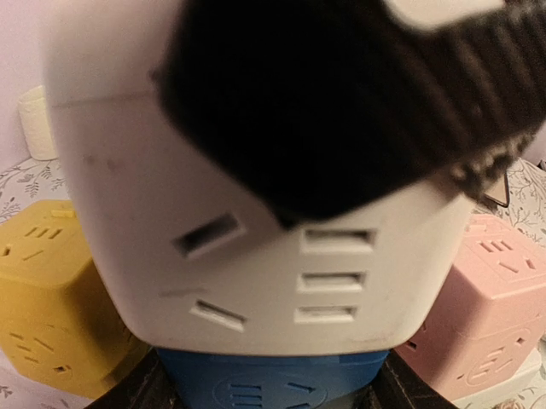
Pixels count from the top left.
Of the point at (365, 397) and the point at (34, 105), the one in front from the camera's view is the point at (365, 397).
The depth of the point at (30, 184) is 10.5 inches.
The actual distance between the point at (225, 373) and the point at (365, 397) is close to 1.8 inches.
Taking depth into account, the point at (34, 105) and the point at (66, 256) are 12.6 inches apart.
The depth at the point at (259, 267) is 1.6 inches.
The distance between the camera and the point at (225, 373) comes out to 2.5 inches.
